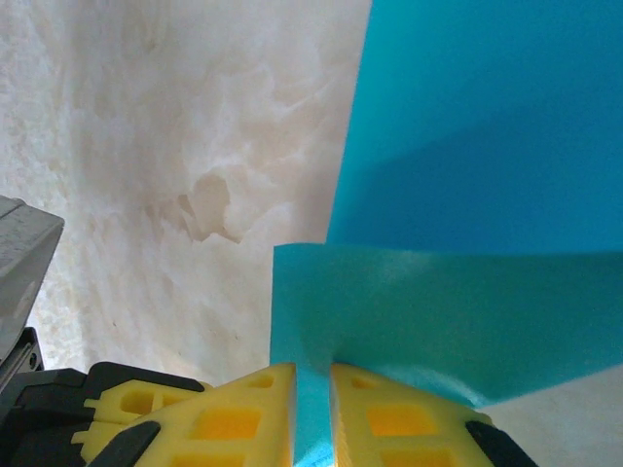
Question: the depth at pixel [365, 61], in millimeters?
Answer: 91 millimeters.

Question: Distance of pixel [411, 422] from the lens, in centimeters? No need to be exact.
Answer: 7 centimeters.

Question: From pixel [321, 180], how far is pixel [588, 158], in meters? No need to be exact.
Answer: 0.06 meters.

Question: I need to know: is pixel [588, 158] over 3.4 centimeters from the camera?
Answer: Yes.

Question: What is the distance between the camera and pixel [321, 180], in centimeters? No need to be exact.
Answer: 11 centimeters.

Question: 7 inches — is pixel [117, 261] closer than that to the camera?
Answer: No.

